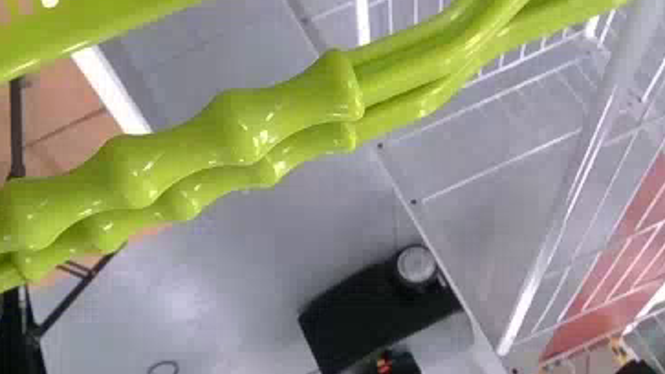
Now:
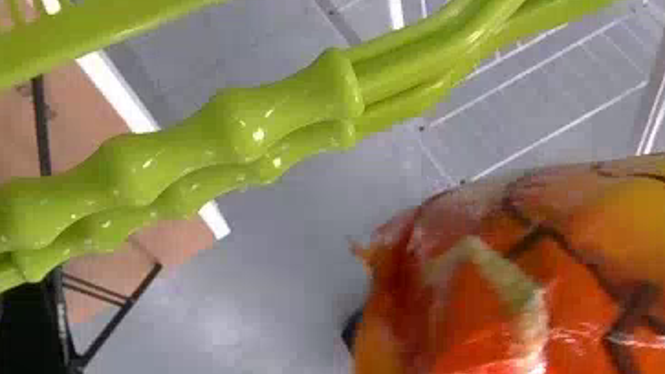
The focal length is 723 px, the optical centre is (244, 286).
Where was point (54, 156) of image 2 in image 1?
[26, 124]
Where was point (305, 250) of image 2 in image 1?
[269, 234]
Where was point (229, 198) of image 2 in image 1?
hidden
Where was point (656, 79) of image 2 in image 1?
[584, 146]
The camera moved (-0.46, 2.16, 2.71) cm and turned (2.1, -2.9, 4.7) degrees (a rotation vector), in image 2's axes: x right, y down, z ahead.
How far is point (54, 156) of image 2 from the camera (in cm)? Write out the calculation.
Match in image 1: (26, 124)
Lens distortion: small
Without the rotation = (26, 124) rotated by (-2.1, 2.9, -4.7) degrees = (56, 170)
Shift in y = 170 - 156 = 14 px
Pixels from centre = 170 - 286 = -116 px
Depth = (focal length · move down - pixels from centre · move ahead) / shift = (723 · 2.16 - (-116) · 2.71) / 14 = (1561.68 - (-314.36)) / 14 = 1876.04 / 14 = 134.0 cm
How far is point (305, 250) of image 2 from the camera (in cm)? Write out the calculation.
Match in image 1: (269, 234)
Lens distortion: small
Without the rotation = (269, 234) rotated by (-2.1, 2.9, -4.7) degrees = (302, 257)
Shift in y = 257 - 250 = 7 px, too small to triangulate
Depth by eye ≈ 211.0 cm
